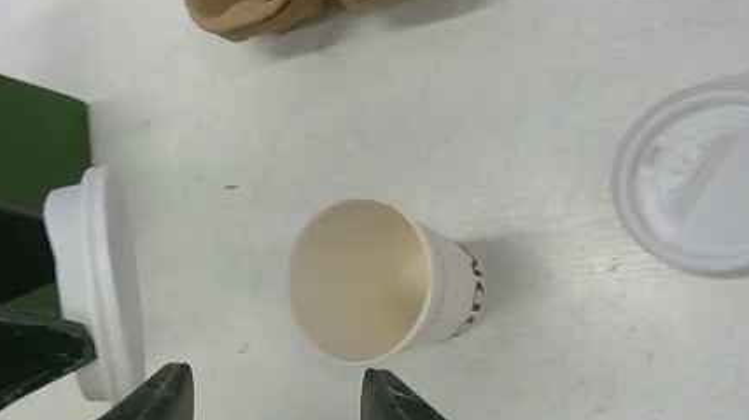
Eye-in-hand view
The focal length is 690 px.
Input: Horizontal alignment with the white lid at pixel (723, 167) requires moving which way, left or right? Tell me briefly.
Output: Right, judging by the image.
Input: Give me the fingertip distance to the cup at pixel (382, 287). Tell me briefly.
Output: The fingertips are 0.29 meters from the cup at pixel (382, 287).
Input: distance from camera to the white lid at pixel (723, 167)? Tell me briefly.
Output: Somewhere near 0.34 meters.
